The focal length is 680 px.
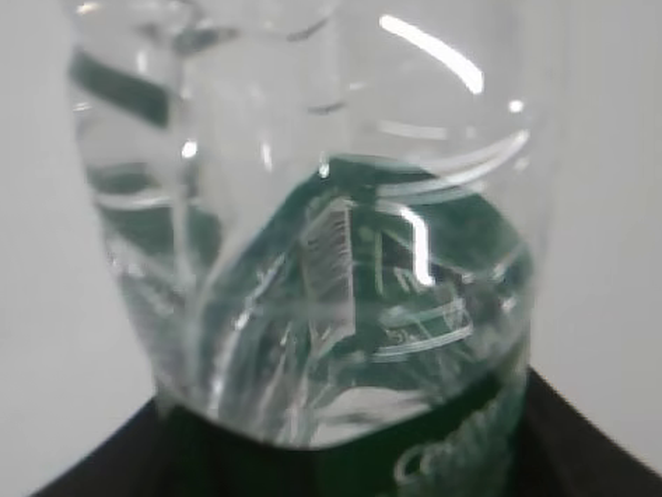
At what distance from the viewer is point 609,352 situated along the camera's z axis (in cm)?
24.8

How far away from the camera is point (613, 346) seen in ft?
0.814

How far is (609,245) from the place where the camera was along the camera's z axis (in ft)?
0.810

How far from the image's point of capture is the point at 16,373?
0.228 meters

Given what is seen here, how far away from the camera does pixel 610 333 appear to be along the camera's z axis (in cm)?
24.8

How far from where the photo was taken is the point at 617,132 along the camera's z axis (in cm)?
24.6

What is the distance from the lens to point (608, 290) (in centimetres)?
24.7

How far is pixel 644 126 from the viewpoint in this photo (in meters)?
0.246

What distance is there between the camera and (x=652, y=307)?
0.249 m
